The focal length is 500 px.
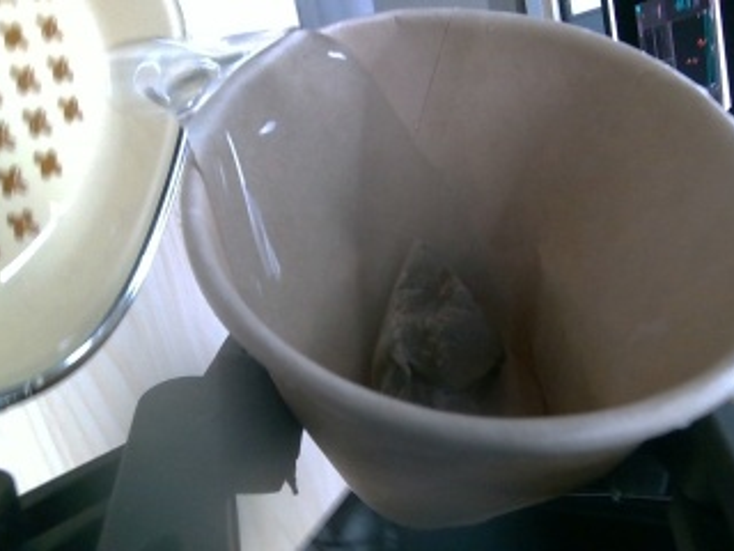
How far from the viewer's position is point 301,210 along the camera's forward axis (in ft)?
0.311

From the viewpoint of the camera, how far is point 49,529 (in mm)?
63

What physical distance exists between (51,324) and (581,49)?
5.01 inches

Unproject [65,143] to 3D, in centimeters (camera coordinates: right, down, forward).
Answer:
(-8.5, -3.7, 14.2)

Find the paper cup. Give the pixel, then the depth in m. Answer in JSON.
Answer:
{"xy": [542, 207], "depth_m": 0.105}

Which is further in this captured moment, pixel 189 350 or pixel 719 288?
pixel 189 350

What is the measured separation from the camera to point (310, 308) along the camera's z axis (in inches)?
4.49

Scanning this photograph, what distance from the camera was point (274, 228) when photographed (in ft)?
0.294

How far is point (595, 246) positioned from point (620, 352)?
2.0 cm

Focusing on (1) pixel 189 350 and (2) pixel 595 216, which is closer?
(2) pixel 595 216

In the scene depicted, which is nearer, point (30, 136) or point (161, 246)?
point (30, 136)

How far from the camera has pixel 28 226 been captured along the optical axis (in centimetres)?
13.1

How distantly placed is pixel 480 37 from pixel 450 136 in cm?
2.1

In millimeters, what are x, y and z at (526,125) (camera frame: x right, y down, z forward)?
(31, -29, 95)

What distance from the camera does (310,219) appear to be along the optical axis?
0.321 feet

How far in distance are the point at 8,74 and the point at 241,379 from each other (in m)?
0.115

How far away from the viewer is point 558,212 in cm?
10.1

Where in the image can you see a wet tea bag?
(436, 331)

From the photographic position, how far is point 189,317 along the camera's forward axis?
0.296 m
